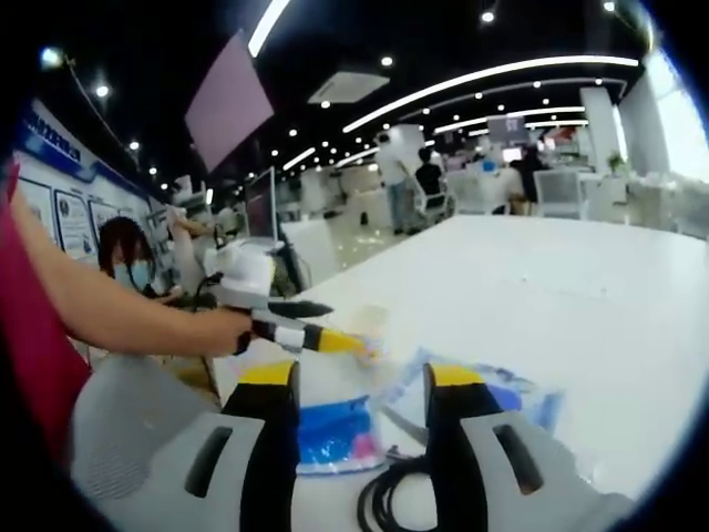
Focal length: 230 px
i need the depth for the spot at column 225, row 328
Use a full sentence.
The spot at column 225, row 328 lies at roughly 24.0 cm from the camera.

Distance between the spot at column 422, row 140 and the spot at column 334, row 145 please
Use a full sentence.
The spot at column 422, row 140 and the spot at column 334, row 145 are 206.8 cm apart.

Which of the spot at column 261, row 378 and the spot at column 260, row 227 is at the front, depth-wise? Use a full sentence.
Looking at the spot at column 261, row 378 and the spot at column 260, row 227, the camera sits closer to the spot at column 261, row 378.

The spot at column 334, row 145 — depth? Use a full sentence.
The distance between the camera and the spot at column 334, row 145 comes out to 498.7 cm.

